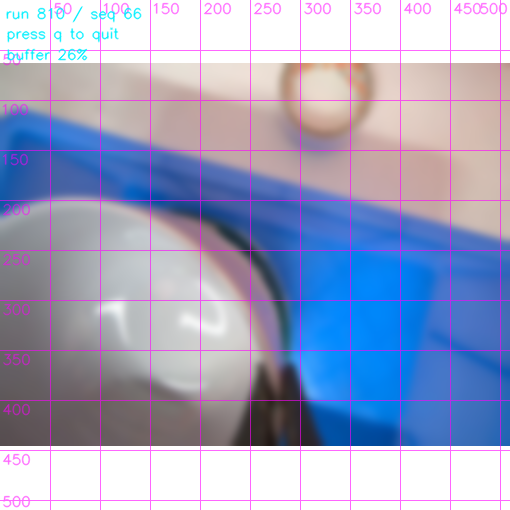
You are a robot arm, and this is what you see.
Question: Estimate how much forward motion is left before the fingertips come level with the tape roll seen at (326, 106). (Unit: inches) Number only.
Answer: 7.9

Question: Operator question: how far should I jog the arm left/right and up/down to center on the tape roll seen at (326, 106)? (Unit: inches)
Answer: 2.2 right / 4.5 up

